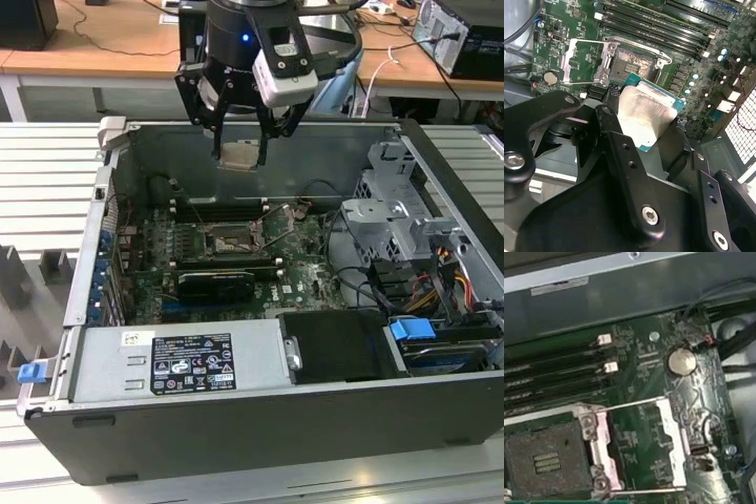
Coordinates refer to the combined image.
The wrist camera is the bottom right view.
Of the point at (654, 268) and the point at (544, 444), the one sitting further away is the point at (544, 444).
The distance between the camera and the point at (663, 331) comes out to 14 inches.
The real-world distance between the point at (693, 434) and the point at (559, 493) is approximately 4 inches.
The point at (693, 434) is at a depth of 13 inches.
